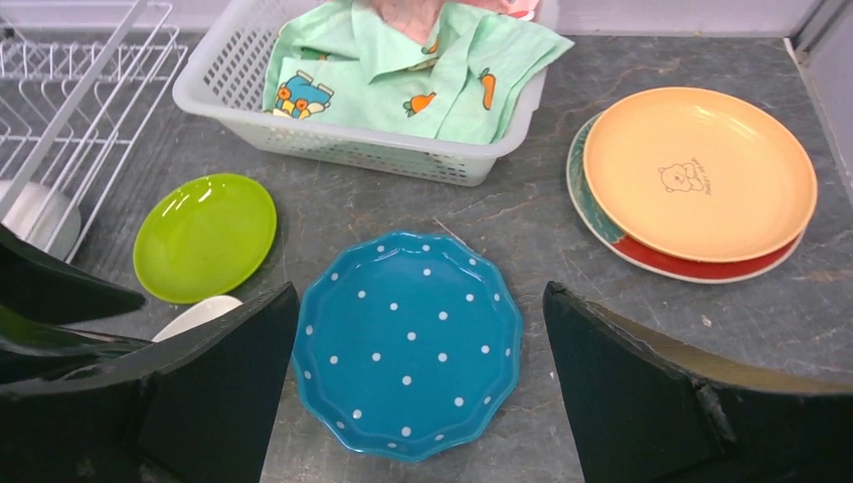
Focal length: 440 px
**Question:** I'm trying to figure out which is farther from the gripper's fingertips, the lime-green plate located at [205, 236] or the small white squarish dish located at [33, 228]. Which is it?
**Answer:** The small white squarish dish

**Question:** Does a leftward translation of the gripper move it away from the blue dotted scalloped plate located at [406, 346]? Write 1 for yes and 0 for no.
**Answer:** 0

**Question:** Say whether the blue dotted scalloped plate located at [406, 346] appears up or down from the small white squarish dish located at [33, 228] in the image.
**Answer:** Down

